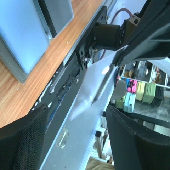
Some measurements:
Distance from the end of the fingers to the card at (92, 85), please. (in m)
It measures 0.025m.
